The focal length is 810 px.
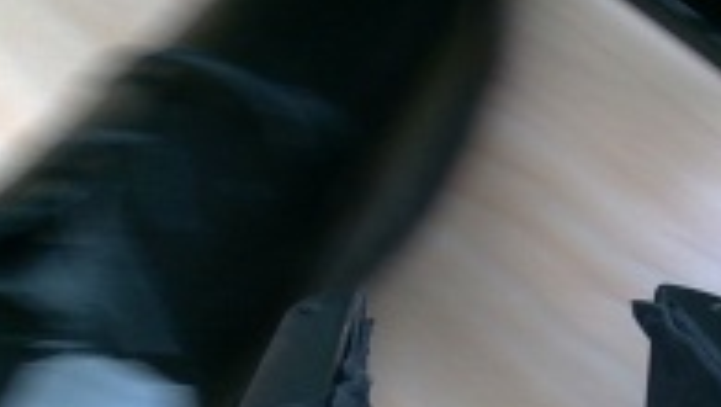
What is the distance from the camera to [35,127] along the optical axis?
285mm

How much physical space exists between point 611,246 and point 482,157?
0.050 metres

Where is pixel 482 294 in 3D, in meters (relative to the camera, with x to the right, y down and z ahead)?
(0.038, 0.028, 0.244)

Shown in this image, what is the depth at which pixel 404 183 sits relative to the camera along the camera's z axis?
0.836 feet

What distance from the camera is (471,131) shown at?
10.31 inches

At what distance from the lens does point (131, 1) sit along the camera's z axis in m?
0.297

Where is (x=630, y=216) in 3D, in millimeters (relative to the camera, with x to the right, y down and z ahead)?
(84, 4, 245)

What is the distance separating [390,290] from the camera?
0.249m

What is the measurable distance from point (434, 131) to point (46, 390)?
0.451 ft

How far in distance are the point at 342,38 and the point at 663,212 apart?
11.1cm

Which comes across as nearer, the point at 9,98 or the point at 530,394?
the point at 530,394

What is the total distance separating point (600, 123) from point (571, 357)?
7.6 centimetres

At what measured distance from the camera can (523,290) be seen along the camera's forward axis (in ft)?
0.795

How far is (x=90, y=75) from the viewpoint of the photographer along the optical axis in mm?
289

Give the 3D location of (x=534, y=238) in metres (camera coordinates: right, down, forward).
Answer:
(0.054, 0.011, 0.247)

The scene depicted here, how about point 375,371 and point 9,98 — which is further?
point 9,98

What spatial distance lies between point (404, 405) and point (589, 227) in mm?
79

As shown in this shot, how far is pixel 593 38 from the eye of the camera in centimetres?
26.6

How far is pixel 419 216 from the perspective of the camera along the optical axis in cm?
25.5

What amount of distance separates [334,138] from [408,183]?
0.133 ft
